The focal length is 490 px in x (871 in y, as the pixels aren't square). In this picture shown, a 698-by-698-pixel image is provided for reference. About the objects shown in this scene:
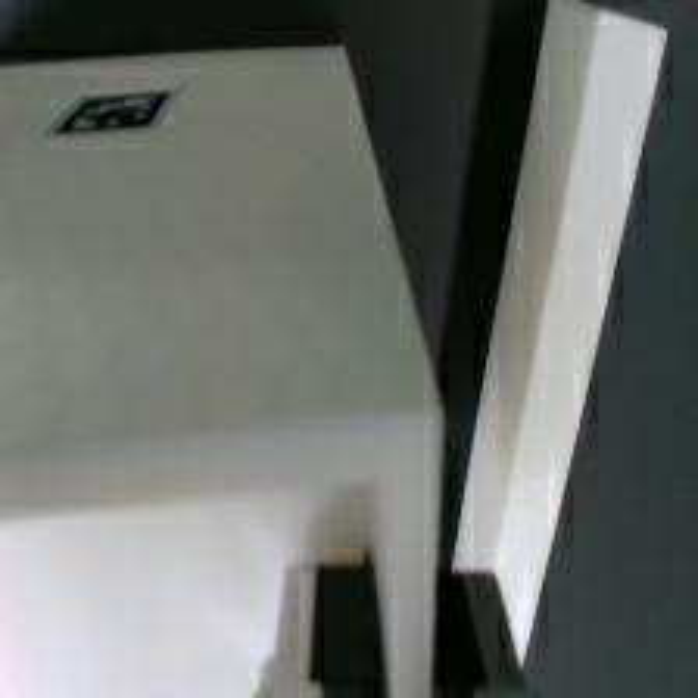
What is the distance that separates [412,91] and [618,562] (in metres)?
0.156

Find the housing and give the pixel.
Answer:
(188, 344)

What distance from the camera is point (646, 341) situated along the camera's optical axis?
0.641 feet

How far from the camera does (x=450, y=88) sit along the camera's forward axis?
0.163 metres

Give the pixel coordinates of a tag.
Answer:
[110,116]

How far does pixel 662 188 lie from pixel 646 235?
1.0 centimetres

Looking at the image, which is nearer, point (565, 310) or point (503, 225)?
point (565, 310)

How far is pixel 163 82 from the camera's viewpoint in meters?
0.130

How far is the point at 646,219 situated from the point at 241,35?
0.148 m

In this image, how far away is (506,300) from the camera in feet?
0.581

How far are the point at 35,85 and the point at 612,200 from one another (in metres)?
0.161

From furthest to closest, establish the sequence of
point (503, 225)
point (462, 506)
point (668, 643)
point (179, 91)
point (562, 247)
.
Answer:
point (668, 643), point (462, 506), point (503, 225), point (562, 247), point (179, 91)

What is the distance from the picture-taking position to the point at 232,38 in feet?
0.500

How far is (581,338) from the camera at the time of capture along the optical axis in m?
0.156

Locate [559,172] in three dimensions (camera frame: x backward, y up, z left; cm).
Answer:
(-14.8, 2.9, -6.2)

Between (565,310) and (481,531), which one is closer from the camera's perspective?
(565,310)

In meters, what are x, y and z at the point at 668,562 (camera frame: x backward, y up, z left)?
(-0.228, -0.057, -0.145)

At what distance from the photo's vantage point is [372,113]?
162 millimetres

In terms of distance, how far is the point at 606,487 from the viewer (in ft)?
0.695
